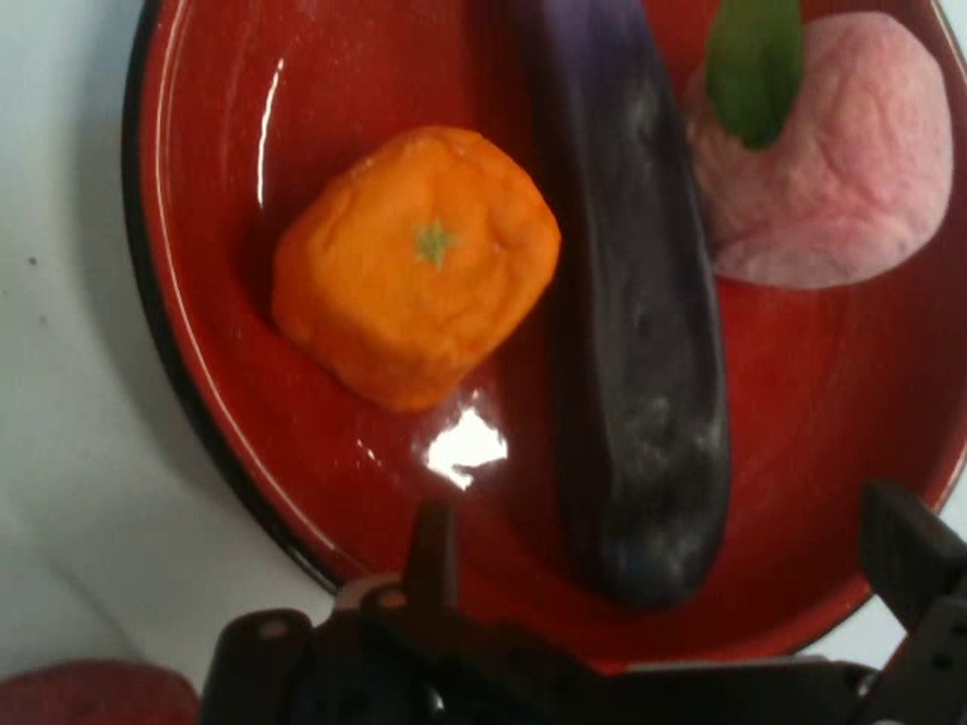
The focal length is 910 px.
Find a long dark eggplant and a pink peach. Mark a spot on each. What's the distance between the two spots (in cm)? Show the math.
Long dark eggplant: pixel (642, 348), depth ≈ 21.9 cm
Pink peach: pixel (854, 166), depth ≈ 21.6 cm
Offset across the image ≈ 6.5 cm
Depth offset = 21.9 - 21.6 = 0.3 cm
Total distance = √(offset across the image² + depth offset²) = √(6.5² + 0.3²) = 6.5 cm
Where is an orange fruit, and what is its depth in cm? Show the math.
Pixel: (416, 265)
Edges: (321, 364), (512, 160)
Size in pixels = √((512 - 321)² + (364 - 160)²) = 279 px
True size ≈ 6.3 cm
Depth = focal length × true size / size in pixels = 910 × 6.3 / 279 = 20.5 cm
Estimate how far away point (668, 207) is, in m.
0.225
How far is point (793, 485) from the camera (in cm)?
26.8
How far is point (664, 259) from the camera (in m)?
0.223
